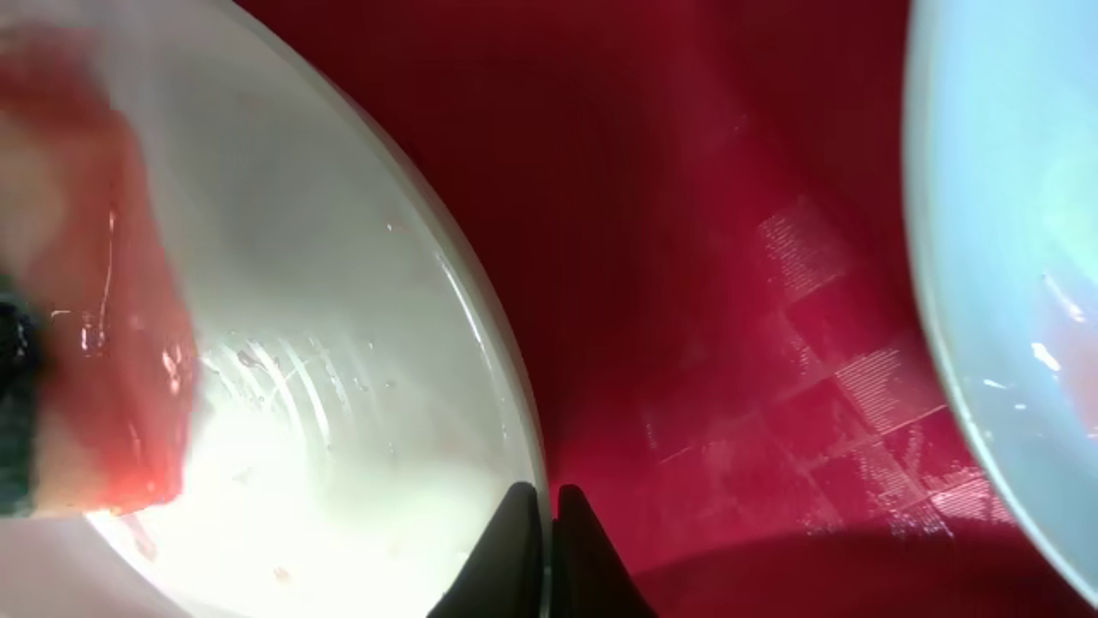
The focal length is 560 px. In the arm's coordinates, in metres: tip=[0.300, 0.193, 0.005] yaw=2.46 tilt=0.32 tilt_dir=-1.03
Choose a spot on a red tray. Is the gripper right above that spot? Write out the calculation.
Red tray: at (721, 258)
Spot straight below the gripper: (563, 470)
Gap right in the picture ~ 0.024 m
Gap up in the picture ~ 0.044 m
Picture right, in the arm's axes = (cos(yaw), sin(yaw)) = (cos(2.46), sin(2.46)) = (-0.777, 0.630)
Picture up, in the arm's axes = (-sin(yaw), cos(yaw)) = (-0.630, -0.777)
Move = gap right * picture right + gap up * picture up = 0.024 * (-0.777, 0.630) + 0.044 * (-0.630, -0.777) = (-0.046, -0.019) m
New position = tip + move = (0.300, 0.193) + (-0.046, -0.019) = (0.254, 0.174) m
Length of the move = sqrt((-0.046)**2 + (-0.019)**2) = 0.050 m
Lined up (within 0.02 m)? 0.050 >= 0.02, so no
